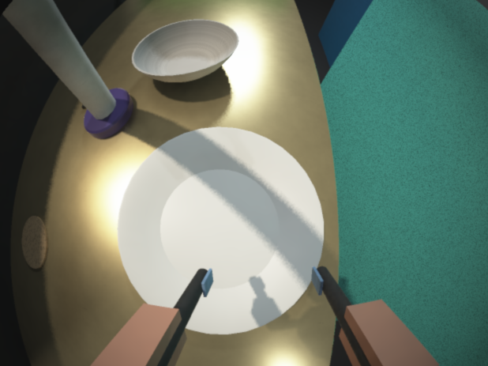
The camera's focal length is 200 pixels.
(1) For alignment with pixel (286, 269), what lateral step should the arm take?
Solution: 30 millimetres to the right
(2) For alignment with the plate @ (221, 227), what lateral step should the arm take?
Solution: 47 millimetres to the left
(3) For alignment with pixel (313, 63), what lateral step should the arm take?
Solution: 106 millimetres to the right
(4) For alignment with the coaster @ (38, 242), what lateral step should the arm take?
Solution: 360 millimetres to the left
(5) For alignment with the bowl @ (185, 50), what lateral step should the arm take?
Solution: 142 millimetres to the left
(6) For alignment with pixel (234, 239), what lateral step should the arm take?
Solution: 32 millimetres to the left
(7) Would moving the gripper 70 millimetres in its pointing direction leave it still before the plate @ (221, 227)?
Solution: yes
